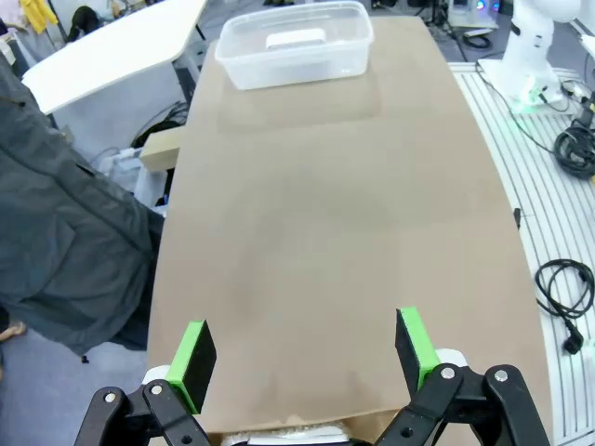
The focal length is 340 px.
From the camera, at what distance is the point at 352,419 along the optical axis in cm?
38.8

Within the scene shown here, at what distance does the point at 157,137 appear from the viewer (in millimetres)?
1678

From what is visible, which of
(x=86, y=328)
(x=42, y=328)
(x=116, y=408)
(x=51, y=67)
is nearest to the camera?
(x=116, y=408)

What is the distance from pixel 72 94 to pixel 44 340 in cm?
153.7

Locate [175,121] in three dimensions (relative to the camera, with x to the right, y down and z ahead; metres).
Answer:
(-0.823, -0.708, 2.051)

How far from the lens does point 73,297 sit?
51.1 centimetres

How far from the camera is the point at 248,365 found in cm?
44.2

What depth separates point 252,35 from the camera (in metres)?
0.738

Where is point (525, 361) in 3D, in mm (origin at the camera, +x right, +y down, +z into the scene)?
(317, 187, 374)

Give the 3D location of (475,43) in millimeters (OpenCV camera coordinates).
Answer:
(1323, -1400, 2040)

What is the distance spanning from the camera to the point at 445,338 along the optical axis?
16.36 inches

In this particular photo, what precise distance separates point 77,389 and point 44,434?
461mm

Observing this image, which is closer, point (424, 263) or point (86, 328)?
point (424, 263)

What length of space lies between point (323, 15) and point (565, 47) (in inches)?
102.85

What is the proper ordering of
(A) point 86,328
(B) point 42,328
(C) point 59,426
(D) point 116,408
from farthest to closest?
(C) point 59,426, (A) point 86,328, (B) point 42,328, (D) point 116,408

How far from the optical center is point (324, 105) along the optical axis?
2.121ft

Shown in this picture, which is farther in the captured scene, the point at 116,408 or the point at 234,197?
the point at 234,197

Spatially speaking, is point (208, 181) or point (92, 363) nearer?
point (208, 181)

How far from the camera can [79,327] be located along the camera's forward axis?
0.532 meters

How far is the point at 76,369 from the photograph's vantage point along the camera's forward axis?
146.1 cm

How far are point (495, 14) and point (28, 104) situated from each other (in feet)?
10.172

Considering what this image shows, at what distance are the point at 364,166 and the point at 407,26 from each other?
0.508 m

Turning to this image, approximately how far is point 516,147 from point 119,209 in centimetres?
91.2
